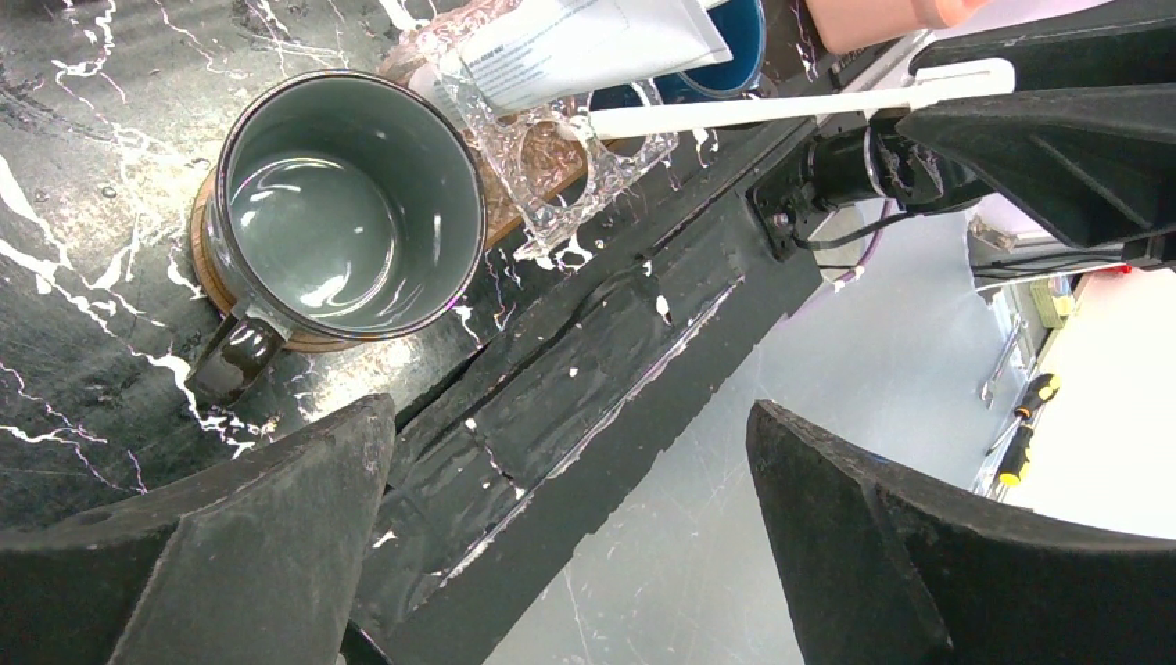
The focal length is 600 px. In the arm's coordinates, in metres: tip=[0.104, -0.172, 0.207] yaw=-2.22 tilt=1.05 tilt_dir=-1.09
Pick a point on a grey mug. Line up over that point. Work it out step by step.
Grey mug: at (344, 211)
Where the gripper would land: (345, 381)
Gap right in the picture ≈ -0.012 m
Gap up in the picture ≈ 0.079 m
Picture right, in the arm's axes = (cos(yaw), sin(yaw)) = (cos(-2.22), sin(-2.22)) = (-0.605, -0.797)
Picture up, in the arm's axes = (-sin(yaw), cos(yaw)) = (0.797, -0.605)
Move = gap right × picture right + gap up × picture up = -0.012 × (-0.605, -0.797) + 0.079 × (0.797, -0.605) = (0.070, -0.038) m
Target = tip + move = (0.104, -0.172) + (0.070, -0.038) = (0.174, -0.210) m
Length of the move = √(0.070² + (-0.038)²) = 0.080 m
Lined up to begin with (within 0.02 m)? 0.080 ≥ 0.02, so no
